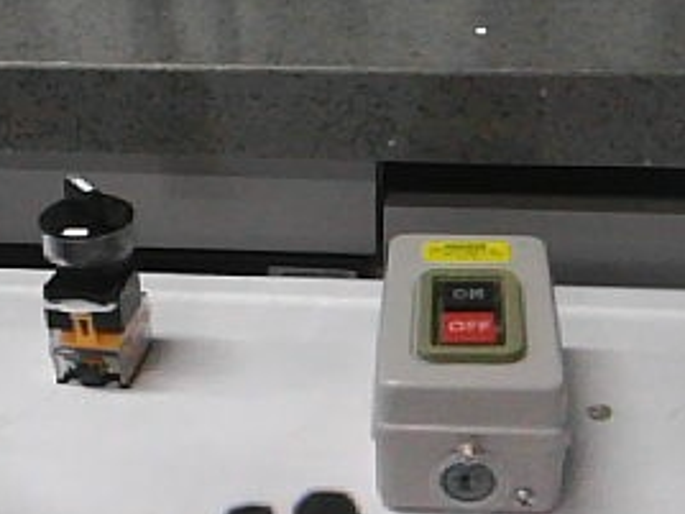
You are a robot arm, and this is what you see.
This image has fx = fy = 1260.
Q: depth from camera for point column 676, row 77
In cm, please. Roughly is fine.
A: 48 cm
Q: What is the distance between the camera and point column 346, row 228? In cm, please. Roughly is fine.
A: 54 cm
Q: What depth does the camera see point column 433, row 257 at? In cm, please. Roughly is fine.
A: 44 cm
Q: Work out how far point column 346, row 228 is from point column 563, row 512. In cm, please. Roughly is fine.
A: 18 cm
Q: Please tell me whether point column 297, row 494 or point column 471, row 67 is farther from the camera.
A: point column 471, row 67
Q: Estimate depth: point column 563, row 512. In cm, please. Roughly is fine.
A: 40 cm
